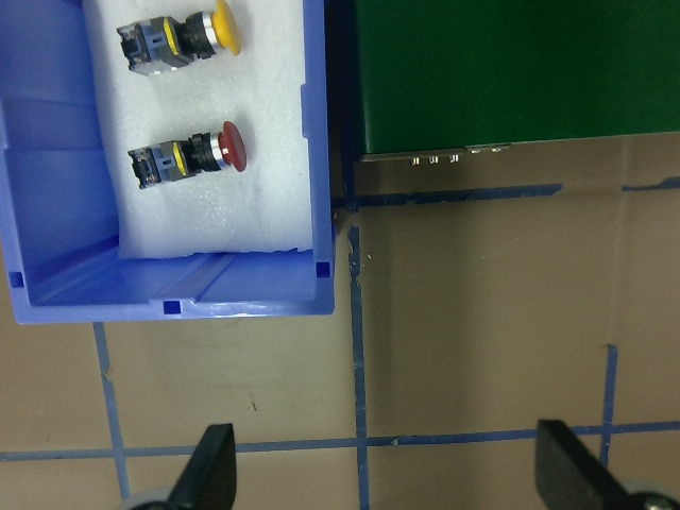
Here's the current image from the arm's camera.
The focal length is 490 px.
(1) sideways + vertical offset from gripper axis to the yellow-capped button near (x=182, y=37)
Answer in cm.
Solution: Left by 12.7 cm, up by 19.0 cm
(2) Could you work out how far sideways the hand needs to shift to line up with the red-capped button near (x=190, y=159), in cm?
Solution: Left by 12.6 cm
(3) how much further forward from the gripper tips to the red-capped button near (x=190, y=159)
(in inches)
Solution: Approx. 8.5 in
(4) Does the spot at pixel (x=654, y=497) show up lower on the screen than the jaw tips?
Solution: Yes
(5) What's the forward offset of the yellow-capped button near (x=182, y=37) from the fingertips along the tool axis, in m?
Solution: Approx. 0.209 m
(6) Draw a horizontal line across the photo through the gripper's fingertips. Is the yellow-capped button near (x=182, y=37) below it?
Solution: No
